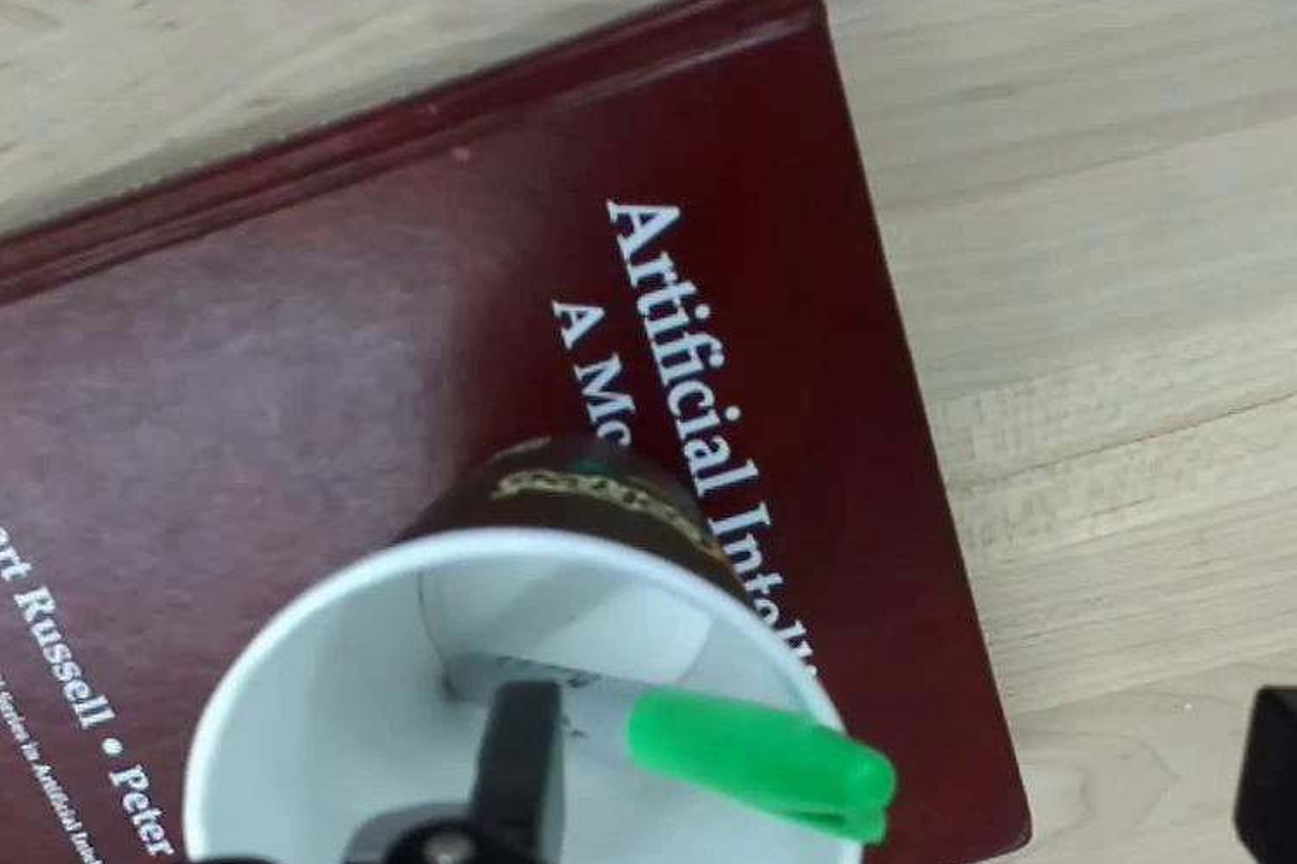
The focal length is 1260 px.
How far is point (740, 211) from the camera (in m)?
0.244
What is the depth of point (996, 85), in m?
0.271
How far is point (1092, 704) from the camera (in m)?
0.323
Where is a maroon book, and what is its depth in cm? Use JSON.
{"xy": [52, 445], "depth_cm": 25.6}
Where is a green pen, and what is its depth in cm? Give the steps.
Location: (742, 747)
Endpoints: (657, 772), (686, 691)
Span in the image = √((686 − 657)² + (772 − 691)²) = 86 px
Real span ≈ 1.2 cm
Depth = focal length × real span ÷ span in the image = 1260 × 1.2 ÷ 86 = 17.6 cm
